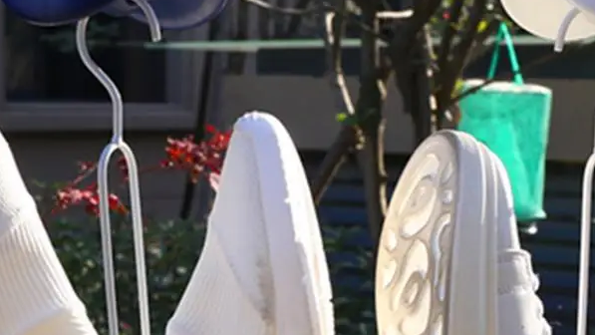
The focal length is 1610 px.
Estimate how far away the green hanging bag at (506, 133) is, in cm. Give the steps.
Opposite edges: (504, 22), (535, 222)
Physical size ≈ 37.6 cm
Size in the image = √((535 − 504)² + (222 − 22)²) = 202 px
Depth = focal length × physical size ÷ size in the image = 1610 × 37.6 ÷ 202 = 299.7 cm
